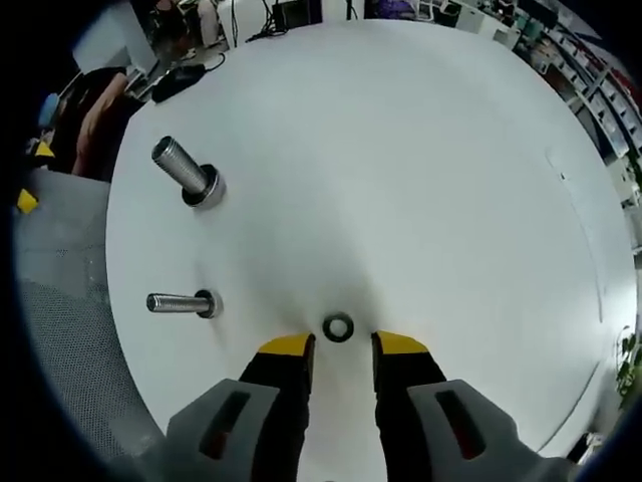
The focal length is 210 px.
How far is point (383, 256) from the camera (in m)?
0.143
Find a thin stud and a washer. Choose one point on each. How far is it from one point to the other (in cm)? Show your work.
Thin stud: pixel (181, 302), depth ≈ 8.8 cm
Washer: pixel (337, 326), depth ≈ 13.2 cm
Gap in the image plane ≈ 8.7 cm
Depth gap = 13.2 - 8.8 = 4.4 cm
Total distance = √(gap in the image plane² + depth gap²) = √(8.7² + 4.4²) = 9.7 cm
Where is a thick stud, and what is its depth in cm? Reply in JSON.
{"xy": [189, 171], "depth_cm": 11.2}
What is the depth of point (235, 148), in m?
0.170
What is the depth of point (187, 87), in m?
0.214
